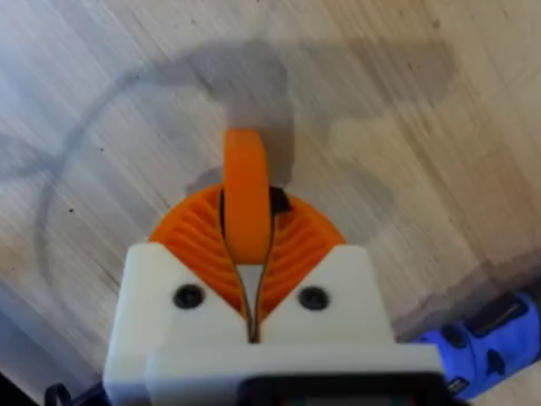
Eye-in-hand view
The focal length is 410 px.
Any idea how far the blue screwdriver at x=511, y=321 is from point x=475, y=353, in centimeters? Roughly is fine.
Estimated: 3 cm.
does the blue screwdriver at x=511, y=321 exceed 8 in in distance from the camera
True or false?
true
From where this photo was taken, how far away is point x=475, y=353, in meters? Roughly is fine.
0.25 m or so.
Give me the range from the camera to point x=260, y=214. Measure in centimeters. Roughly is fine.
18 cm, roughly.
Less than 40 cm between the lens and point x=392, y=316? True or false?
true
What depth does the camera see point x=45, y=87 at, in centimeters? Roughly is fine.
Approximately 22 cm.
